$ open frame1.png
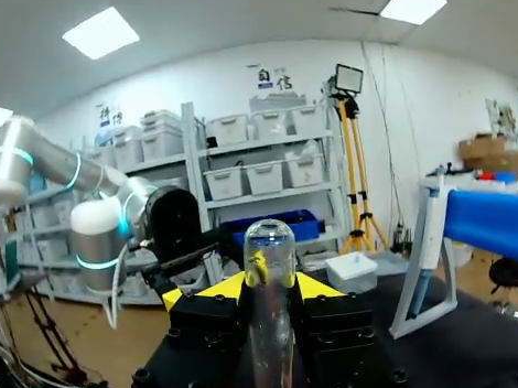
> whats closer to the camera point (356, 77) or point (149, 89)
point (356, 77)
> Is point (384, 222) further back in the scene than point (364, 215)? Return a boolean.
True
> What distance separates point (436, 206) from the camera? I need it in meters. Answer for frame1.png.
0.25
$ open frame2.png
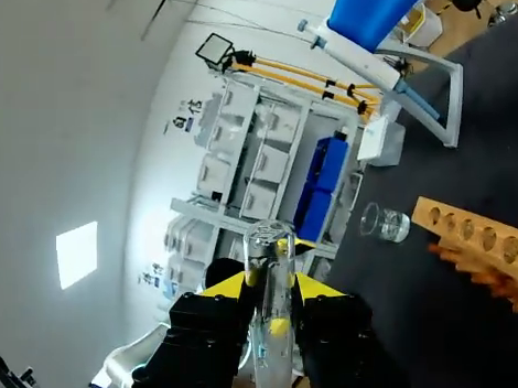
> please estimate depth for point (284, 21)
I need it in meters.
2.12
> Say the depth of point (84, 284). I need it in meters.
1.91
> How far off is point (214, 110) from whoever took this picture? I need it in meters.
2.33
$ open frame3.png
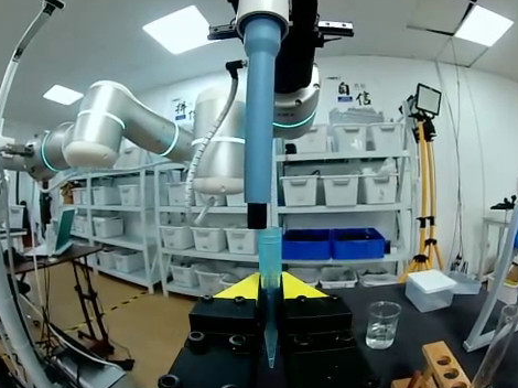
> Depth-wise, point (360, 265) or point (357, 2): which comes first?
point (357, 2)
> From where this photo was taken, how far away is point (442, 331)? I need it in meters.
0.31
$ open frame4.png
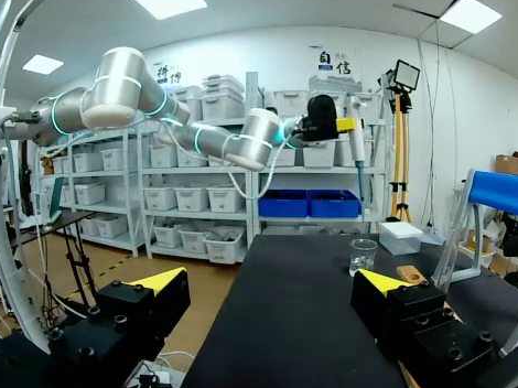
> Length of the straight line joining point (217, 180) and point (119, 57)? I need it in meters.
2.11
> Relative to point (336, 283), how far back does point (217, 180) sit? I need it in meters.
2.01
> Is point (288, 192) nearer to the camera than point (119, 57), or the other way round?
point (119, 57)
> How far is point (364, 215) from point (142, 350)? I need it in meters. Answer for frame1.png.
2.14
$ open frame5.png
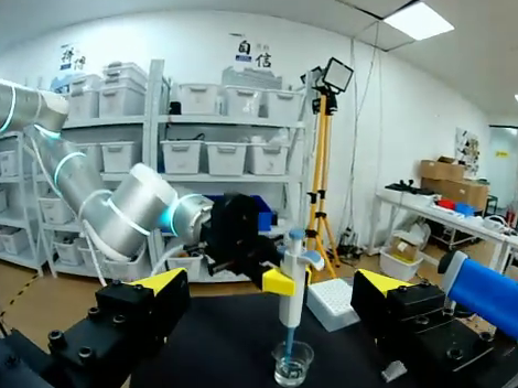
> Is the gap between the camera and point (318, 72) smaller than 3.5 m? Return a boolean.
True
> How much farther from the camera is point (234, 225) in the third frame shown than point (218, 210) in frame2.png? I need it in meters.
0.36
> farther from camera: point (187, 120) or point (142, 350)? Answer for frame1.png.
point (187, 120)
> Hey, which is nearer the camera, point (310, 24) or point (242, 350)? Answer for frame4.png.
point (242, 350)
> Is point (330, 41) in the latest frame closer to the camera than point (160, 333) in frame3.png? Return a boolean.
False
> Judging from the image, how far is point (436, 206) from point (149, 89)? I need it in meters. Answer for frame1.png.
2.86
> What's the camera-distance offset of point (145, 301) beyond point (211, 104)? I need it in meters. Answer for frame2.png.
0.44
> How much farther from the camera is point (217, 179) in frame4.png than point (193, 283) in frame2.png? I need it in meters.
0.43
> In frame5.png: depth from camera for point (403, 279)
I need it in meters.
1.79
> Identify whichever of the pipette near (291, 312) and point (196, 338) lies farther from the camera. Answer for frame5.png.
point (196, 338)
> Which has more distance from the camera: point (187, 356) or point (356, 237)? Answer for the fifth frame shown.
point (356, 237)
